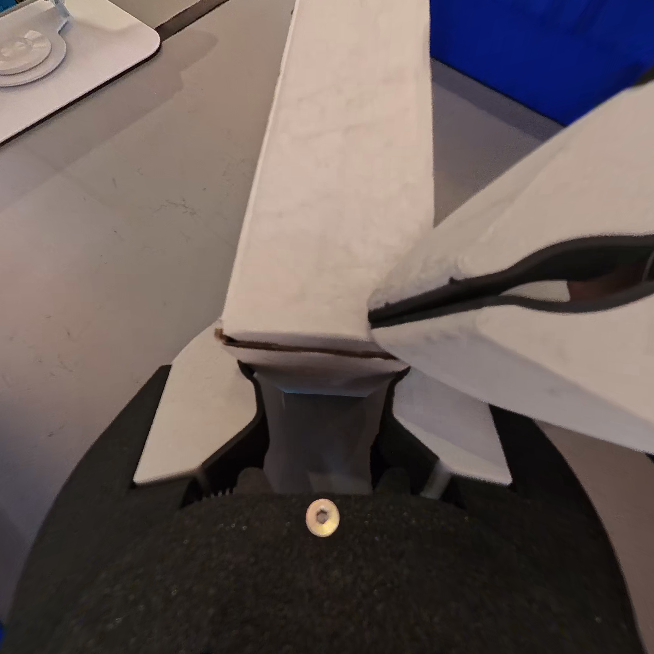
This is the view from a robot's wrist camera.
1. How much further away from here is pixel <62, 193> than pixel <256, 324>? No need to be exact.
15 cm.
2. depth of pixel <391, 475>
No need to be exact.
6 cm.
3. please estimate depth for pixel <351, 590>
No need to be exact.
4 cm.
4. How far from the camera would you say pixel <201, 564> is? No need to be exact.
4 cm.
